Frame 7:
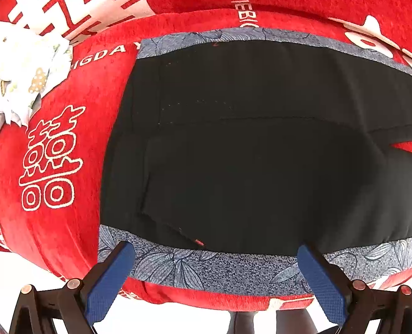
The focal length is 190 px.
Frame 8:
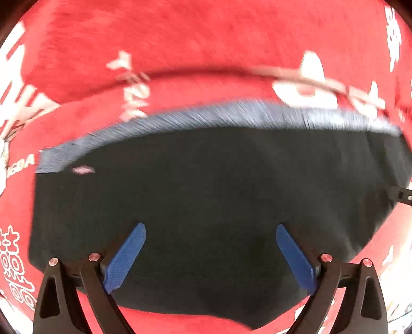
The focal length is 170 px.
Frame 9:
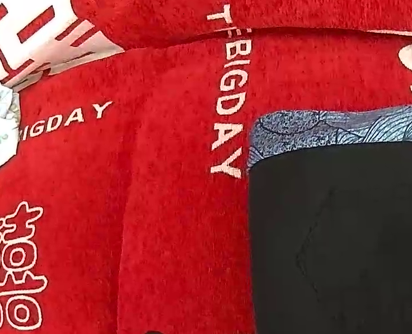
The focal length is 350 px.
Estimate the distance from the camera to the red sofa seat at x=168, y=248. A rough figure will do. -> 36 cm.
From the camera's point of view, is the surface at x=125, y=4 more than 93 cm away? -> No.
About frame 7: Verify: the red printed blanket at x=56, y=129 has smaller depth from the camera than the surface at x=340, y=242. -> No.
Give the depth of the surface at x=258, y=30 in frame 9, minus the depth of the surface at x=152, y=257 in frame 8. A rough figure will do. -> 31 cm.
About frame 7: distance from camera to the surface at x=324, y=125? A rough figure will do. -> 18 cm.
